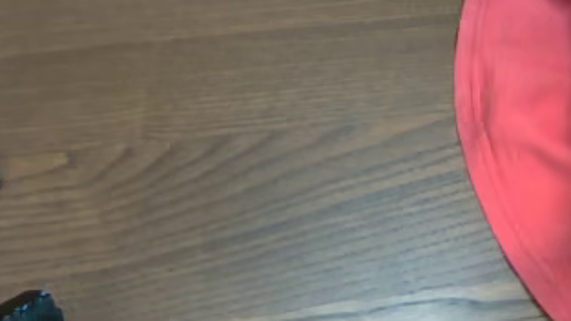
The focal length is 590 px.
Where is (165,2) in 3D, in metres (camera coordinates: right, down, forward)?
(-0.091, -0.122, 0.459)

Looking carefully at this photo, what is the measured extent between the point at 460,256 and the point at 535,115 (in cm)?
12.3

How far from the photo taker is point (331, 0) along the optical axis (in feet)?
1.503

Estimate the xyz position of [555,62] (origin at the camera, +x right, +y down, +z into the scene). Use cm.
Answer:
(20.3, -7.3, 42.3)

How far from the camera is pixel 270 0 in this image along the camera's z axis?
0.459 metres

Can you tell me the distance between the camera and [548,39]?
0.434m

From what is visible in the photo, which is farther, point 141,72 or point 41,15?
point 41,15

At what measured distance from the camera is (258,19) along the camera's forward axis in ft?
1.478

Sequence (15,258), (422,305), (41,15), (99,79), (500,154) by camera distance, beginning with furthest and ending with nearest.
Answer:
(41,15) > (99,79) > (500,154) > (15,258) > (422,305)

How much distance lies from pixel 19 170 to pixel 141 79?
9.7cm

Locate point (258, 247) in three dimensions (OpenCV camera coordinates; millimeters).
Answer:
(-15, 51, 359)

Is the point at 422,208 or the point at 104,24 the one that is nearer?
the point at 422,208

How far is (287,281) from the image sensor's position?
1.142 feet

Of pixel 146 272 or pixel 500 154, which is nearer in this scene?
pixel 146 272

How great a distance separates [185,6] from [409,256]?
0.834 feet

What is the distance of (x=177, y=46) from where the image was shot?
1.437 ft

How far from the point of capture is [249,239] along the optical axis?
362 millimetres

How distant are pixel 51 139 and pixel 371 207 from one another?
0.211 metres

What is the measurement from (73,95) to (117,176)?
0.241ft

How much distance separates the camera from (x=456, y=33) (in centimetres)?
44.0

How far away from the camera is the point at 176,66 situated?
16.86 inches

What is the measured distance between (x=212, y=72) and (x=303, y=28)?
7.7 centimetres

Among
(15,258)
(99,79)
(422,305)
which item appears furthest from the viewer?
(99,79)
